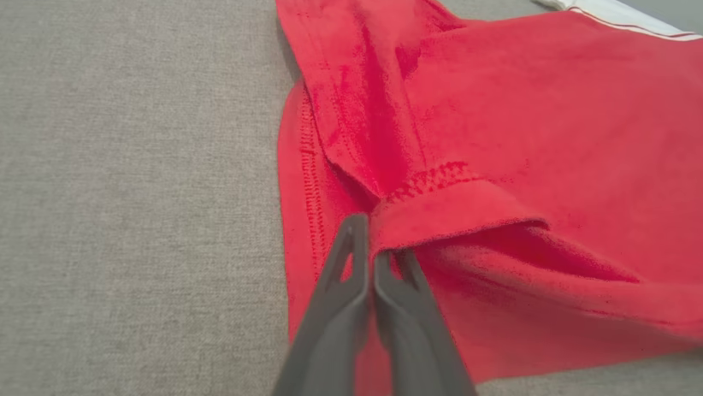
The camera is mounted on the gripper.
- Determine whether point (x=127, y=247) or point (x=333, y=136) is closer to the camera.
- point (x=127, y=247)
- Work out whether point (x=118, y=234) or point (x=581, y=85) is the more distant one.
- point (x=581, y=85)
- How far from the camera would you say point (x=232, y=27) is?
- 261 mm
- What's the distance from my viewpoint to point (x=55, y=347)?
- 150 mm
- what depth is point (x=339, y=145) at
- 204 mm
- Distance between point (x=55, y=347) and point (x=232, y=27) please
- 195 mm
